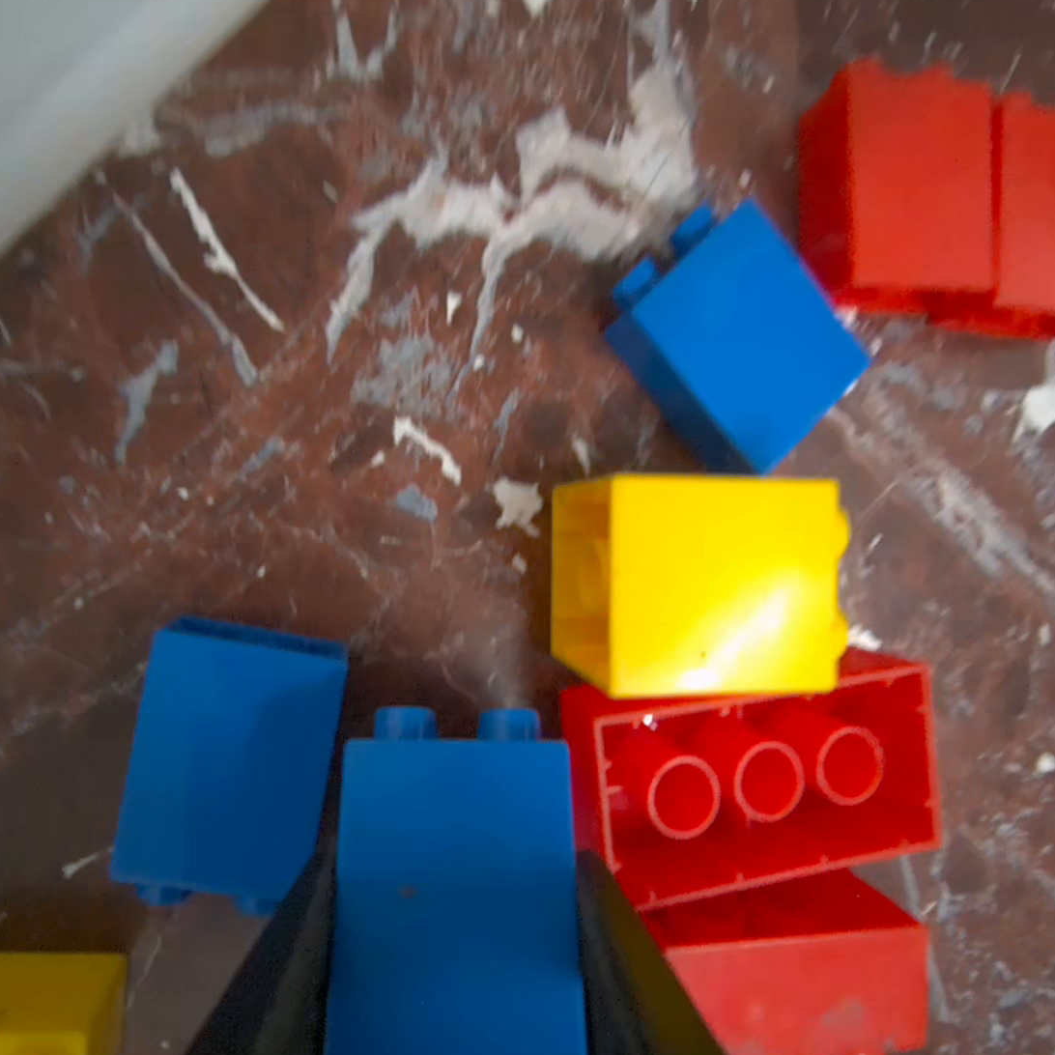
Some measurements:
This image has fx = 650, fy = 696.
Horizontally in the image, is the blue brick at pixel [242, 691] on the left or the right of the blue lego at pixel [732, 340]? left
State whether the yellow brick at pixel [694, 585] lies to the right or left of the blue brick at pixel [242, 691] as seen in the image. right
Considering only the vertical axis of the image, is the yellow brick at pixel [694, 585] down or up from the red lego at pixel [726, 791]? up
